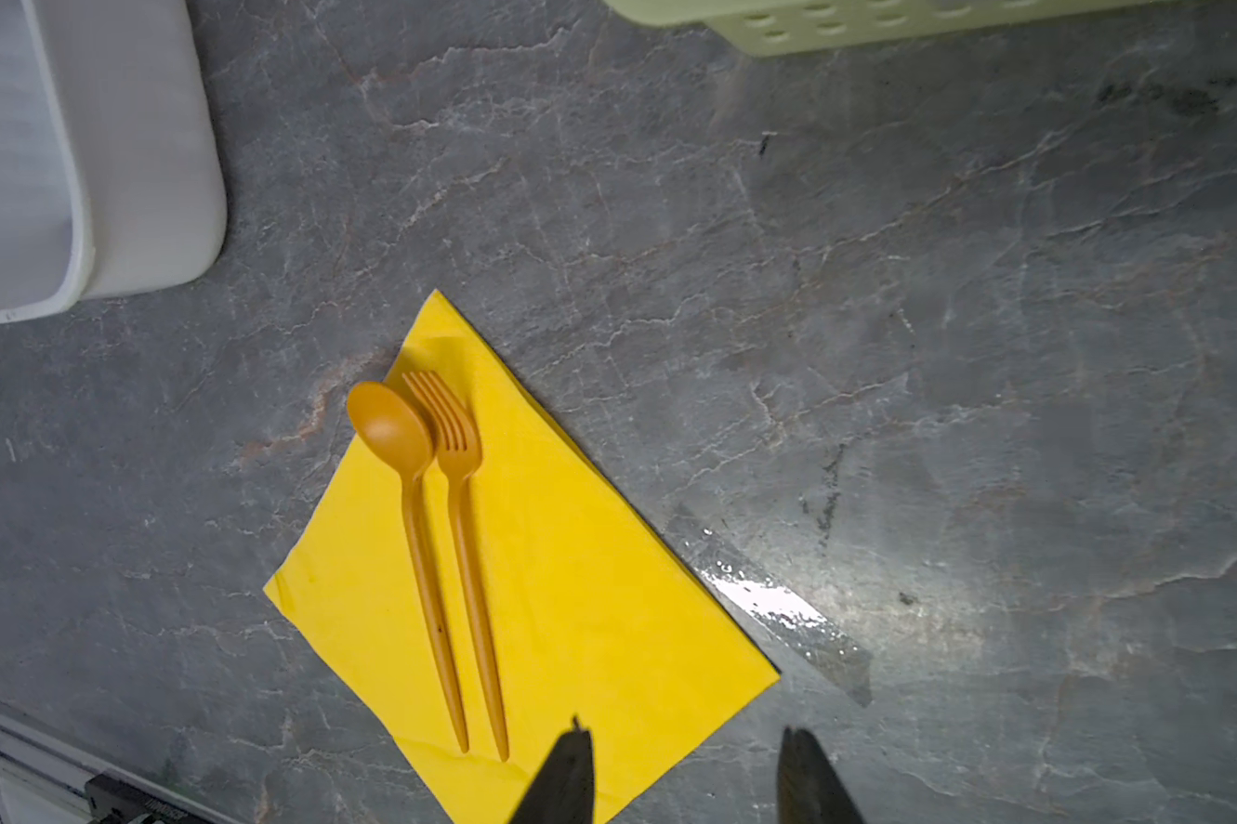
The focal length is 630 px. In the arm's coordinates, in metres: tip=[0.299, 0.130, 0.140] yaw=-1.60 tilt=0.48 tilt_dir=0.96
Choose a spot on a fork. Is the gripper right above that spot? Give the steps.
Fork: pixel (459, 439)
Where the gripper would land: (831, 491)
Error right in the image ≈ -0.156 m
Error up in the image ≈ 0.002 m
Image right, in the arm's axes = (cos(yaw), sin(yaw)) = (cos(-1.60), sin(-1.60)) = (-0.029, -1.000)
Image up, in the arm's axes = (-sin(yaw), cos(yaw)) = (1.000, -0.029)
Move = error right * image right + error up * image up = -0.156 * (-0.029, -1.000) + 0.002 * (1.000, -0.029) = (0.007, 0.156) m
New position = tip + move = (0.299, 0.130) + (0.007, 0.156) = (0.306, 0.286) m
Distance to move = sqrt(0.007^2 + 0.156^2) = 0.156 m
Lined up (within 0.02 m)? 0.156 >= 0.02, so no
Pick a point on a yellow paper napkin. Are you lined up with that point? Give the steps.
Yellow paper napkin: pixel (620, 645)
Where the gripper would land: (831, 491)
Error right in the image ≈ -0.083 m
Error up in the image ≈ -0.072 m
Image right, in the arm's axes = (cos(yaw), sin(yaw)) = (cos(-1.60), sin(-1.60)) = (-0.029, -1.000)
Image up, in the arm's axes = (-sin(yaw), cos(yaw)) = (1.000, -0.029)
Move = error right * image right + error up * image up = -0.083 * (-0.029, -1.000) + (-0.072) * (1.000, -0.029) = (-0.070, 0.085) m
New position = tip + move = (0.299, 0.130) + (-0.070, 0.085) = (0.229, 0.215) m
Distance to move = sqrt((-0.070)^2 + 0.085^2) = 0.110 m
Lined up (within 0.02 m)? 0.110 >= 0.02, so no
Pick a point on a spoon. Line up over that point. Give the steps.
Spoon: pixel (390, 427)
Where the gripper would land: (831, 491)
Error right in the image ≈ -0.183 m
Error up in the image ≈ 0.008 m
Image right, in the arm's axes = (cos(yaw), sin(yaw)) = (cos(-1.60), sin(-1.60)) = (-0.029, -1.000)
Image up, in the arm's axes = (-sin(yaw), cos(yaw)) = (1.000, -0.029)
Move = error right * image right + error up * image up = -0.183 * (-0.029, -1.000) + 0.008 * (1.000, -0.029) = (0.013, 0.183) m
New position = tip + move = (0.299, 0.130) + (0.013, 0.183) = (0.312, 0.313) m
Distance to move = sqrt(0.013^2 + 0.183^2) = 0.183 m
Lined up before the move (within 0.02 m)? 0.183 >= 0.02, so no
